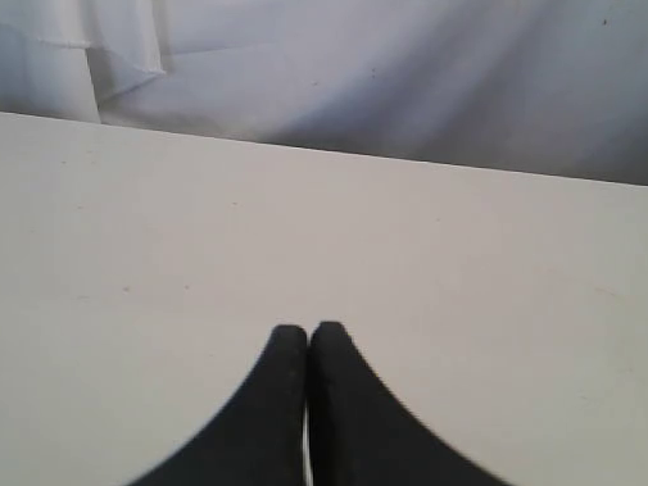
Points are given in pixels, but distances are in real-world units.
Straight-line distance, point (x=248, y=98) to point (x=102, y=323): 50.4 cm.
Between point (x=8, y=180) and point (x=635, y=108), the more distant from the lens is point (x=635, y=108).
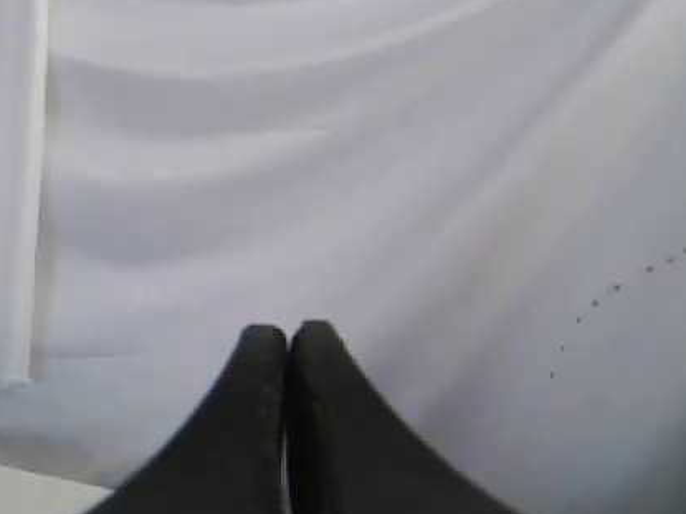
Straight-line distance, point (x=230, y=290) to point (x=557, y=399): 38.5 cm.
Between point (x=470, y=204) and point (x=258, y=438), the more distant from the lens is point (x=470, y=204).
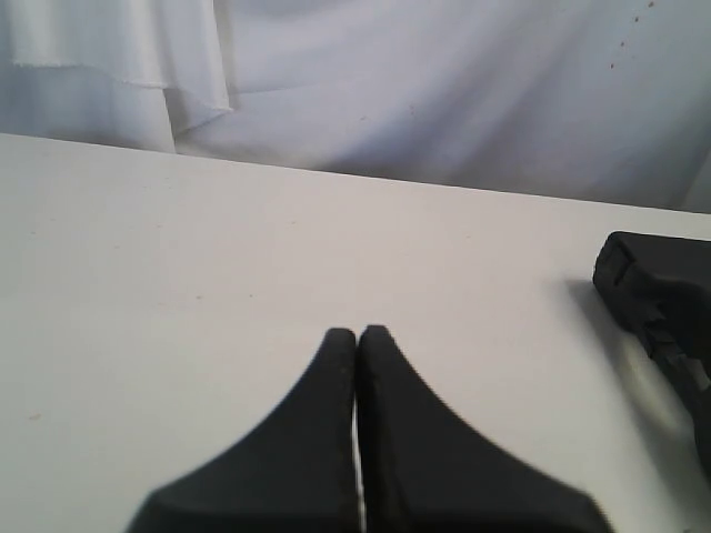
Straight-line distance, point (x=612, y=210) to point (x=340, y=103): 41.3 cm.
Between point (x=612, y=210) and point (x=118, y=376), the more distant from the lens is point (x=612, y=210).
